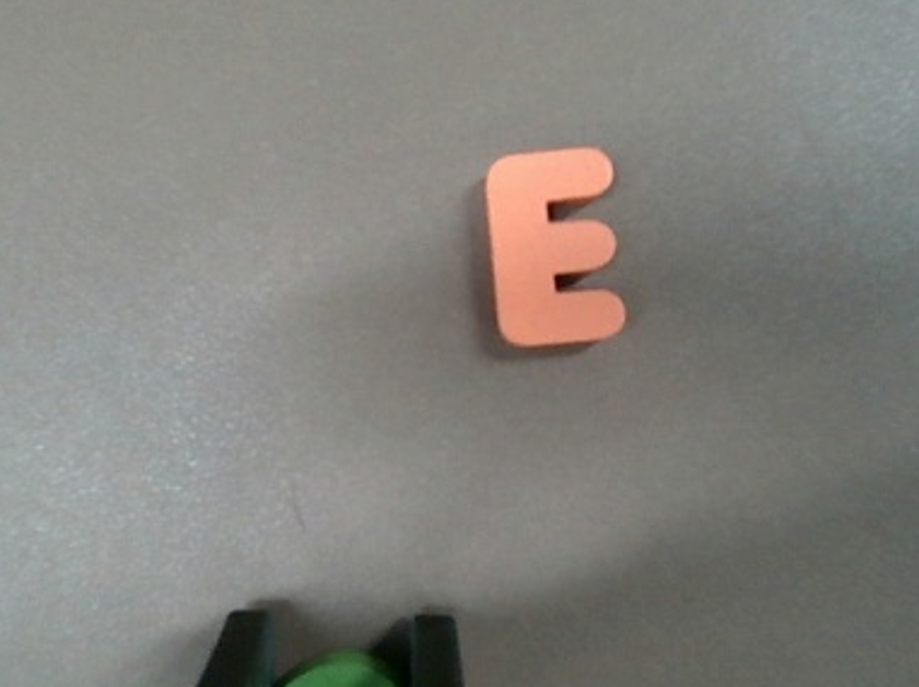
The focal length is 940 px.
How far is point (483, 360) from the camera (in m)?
0.160
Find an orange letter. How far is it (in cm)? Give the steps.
Location: (539, 249)
Edges: (545, 154), (564, 343)
Size in pixels = sqrt((564 - 545)^2 + (343 - 154)^2) = 190 px
True size: about 3.1 cm
Depth = focal length * true size / size in pixels = 940 * 3.1 / 190 = 15.3 cm
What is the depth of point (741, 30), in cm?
16.0
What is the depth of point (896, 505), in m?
0.155
